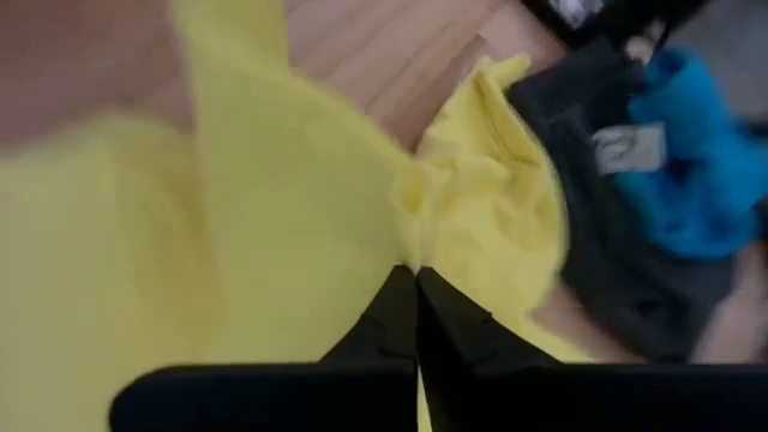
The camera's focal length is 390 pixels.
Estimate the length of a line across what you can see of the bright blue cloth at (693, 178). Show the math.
Real span ≈ 15.7 cm
Edges: (638, 95), (739, 247)
Span in the image = √((739 - 638)² + (247 - 95)²) = 182 px
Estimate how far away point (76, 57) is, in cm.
21.6
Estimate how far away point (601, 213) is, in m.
0.315
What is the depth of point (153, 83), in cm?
23.0
